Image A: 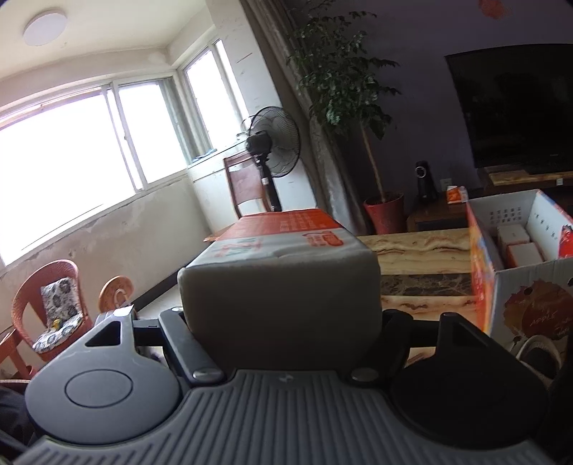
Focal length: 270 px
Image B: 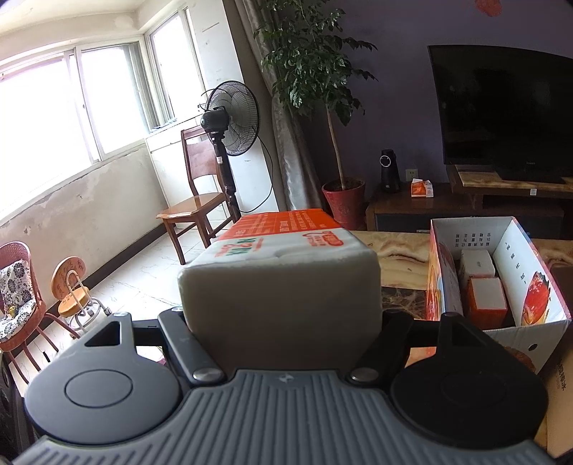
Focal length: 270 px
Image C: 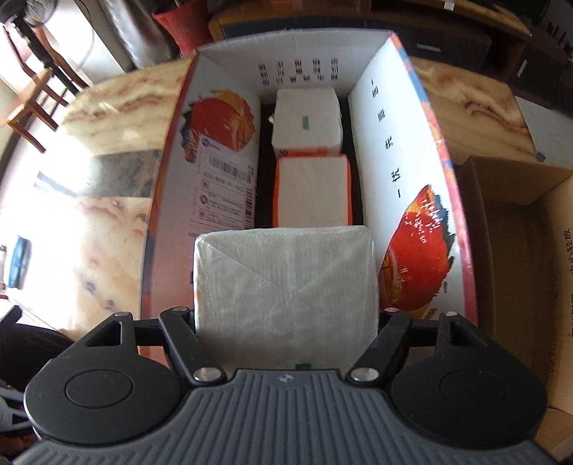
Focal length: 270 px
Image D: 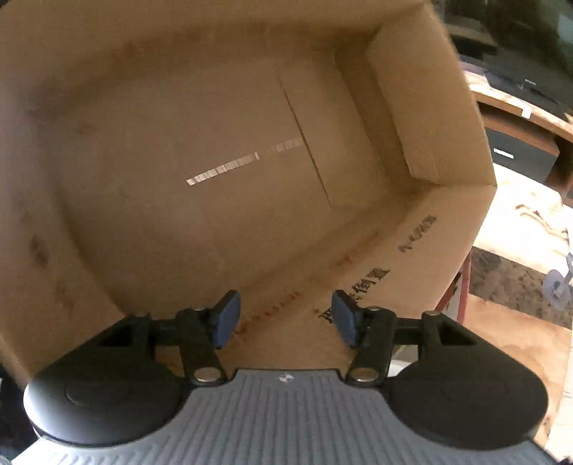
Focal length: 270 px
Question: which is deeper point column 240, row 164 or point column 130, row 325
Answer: point column 240, row 164

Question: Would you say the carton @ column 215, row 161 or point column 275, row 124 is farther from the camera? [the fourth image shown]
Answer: point column 275, row 124

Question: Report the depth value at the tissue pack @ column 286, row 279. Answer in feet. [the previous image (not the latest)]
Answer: 0.3

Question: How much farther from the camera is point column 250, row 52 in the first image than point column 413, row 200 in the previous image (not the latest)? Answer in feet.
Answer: 4.2

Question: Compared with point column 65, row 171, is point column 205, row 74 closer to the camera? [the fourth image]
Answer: no

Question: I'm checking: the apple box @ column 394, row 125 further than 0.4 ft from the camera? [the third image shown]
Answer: yes

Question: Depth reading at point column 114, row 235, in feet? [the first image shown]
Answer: 6.8

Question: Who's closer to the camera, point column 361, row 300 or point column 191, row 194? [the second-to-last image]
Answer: point column 361, row 300

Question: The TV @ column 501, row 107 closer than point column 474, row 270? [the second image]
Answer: no

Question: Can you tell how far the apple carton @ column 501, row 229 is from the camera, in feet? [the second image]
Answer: 1.5

